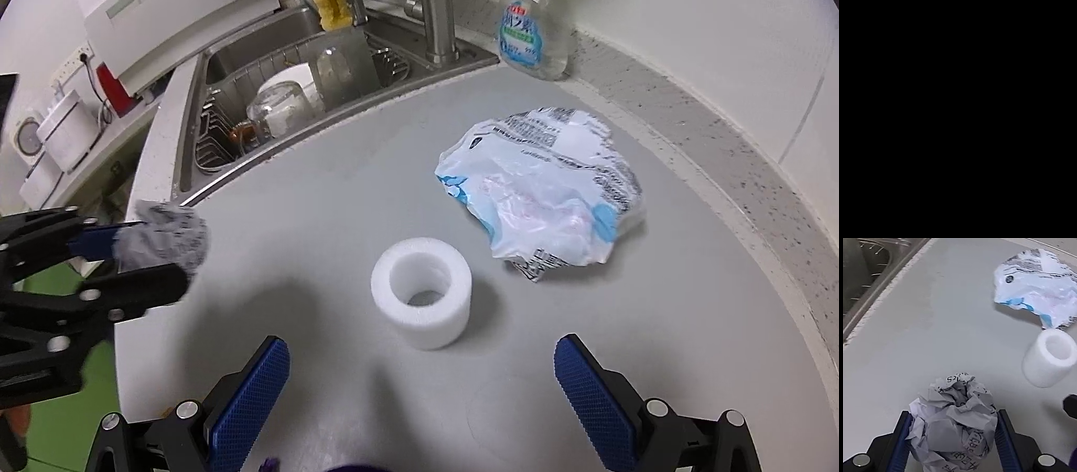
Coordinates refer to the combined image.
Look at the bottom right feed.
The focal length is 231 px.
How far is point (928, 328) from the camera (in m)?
0.249
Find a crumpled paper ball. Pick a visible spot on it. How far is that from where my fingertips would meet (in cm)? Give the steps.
Where the fingertips would meet: at (950, 422), depth ≈ 13.1 cm
Crumpled paper ball: at (954, 430), depth ≈ 10.0 cm
Ahead = object depth - fingertip depth = 10.0 - 13.1 = -3.1 cm
Right of the fingertips ≈ 0.2 cm
Down from the fingertips ≈ -0.4 cm
Straight-line distance = √(ahead² + right² + down²) = √((-3.1)² + 0.2² + (-0.4)²) = 3.1 cm
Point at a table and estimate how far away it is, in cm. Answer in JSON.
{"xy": [885, 342], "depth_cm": 23.6}
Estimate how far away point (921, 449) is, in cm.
10.4
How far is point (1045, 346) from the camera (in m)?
0.193
